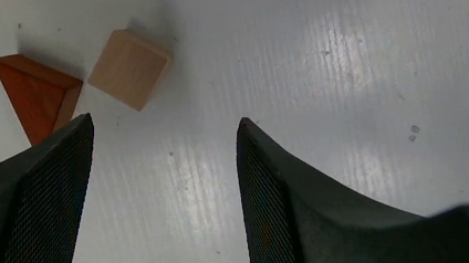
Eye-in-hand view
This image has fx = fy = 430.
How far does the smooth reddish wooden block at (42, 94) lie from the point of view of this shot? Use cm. Approximately 21.7 cm
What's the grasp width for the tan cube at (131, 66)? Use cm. Approximately 3.0 cm
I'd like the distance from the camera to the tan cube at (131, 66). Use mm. Approximately 211 mm
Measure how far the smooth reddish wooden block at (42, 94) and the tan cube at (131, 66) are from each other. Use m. Approximately 0.048 m
